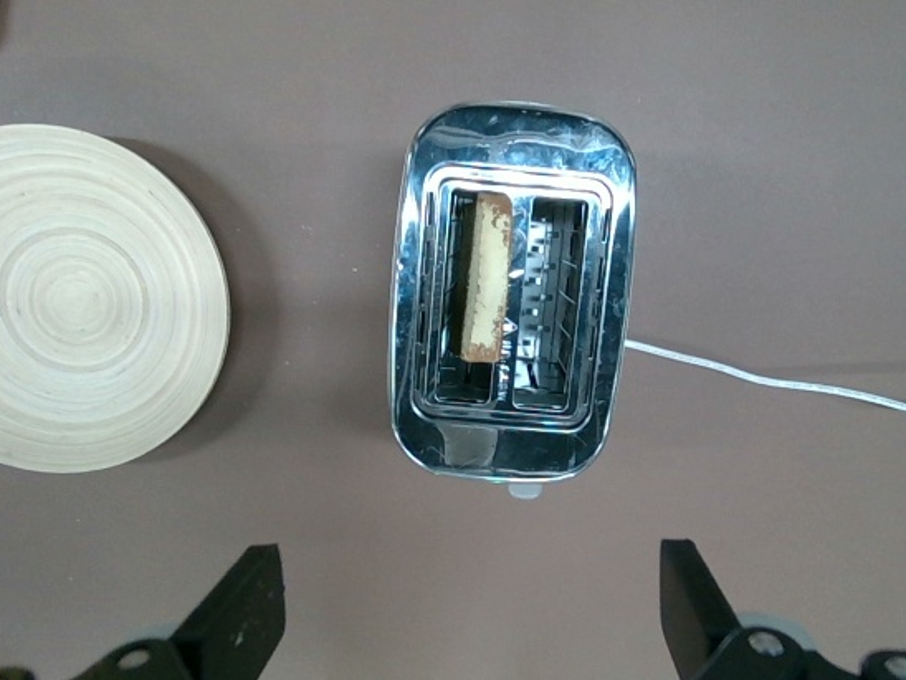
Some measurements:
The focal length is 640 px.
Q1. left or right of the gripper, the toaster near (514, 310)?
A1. It's right for the toaster near (514, 310).

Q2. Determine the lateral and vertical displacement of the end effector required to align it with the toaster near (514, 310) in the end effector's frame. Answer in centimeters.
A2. Shift 1.3 centimeters to the right and 3.6 centimeters up.

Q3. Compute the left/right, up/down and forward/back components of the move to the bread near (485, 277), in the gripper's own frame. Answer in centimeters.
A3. The hand-frame displacement from the fingertips to the bread near (485, 277) is 0.5 centimeters to the left, 5.9 centimeters up and 24.5 centimeters forward.

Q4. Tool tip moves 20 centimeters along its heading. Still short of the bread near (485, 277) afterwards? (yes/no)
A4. yes

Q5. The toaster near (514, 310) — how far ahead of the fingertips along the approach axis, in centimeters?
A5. Looks like 26.2 centimeters.

